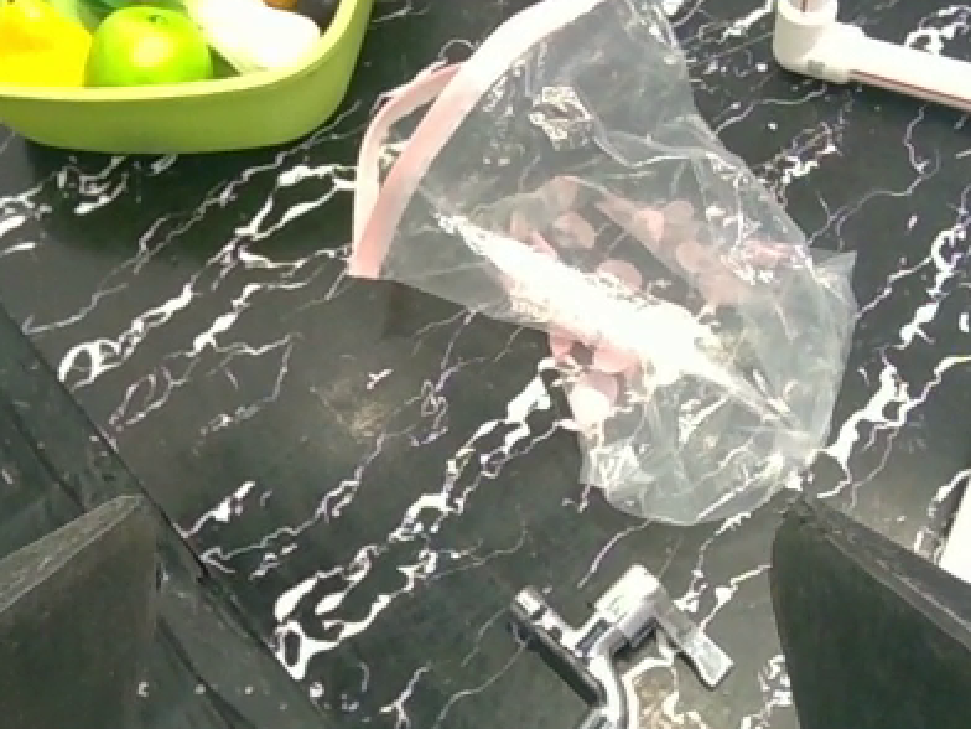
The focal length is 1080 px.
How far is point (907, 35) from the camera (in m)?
0.670
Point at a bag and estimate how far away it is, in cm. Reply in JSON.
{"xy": [558, 209], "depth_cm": 53.8}
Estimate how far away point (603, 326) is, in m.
0.552
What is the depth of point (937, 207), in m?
0.604
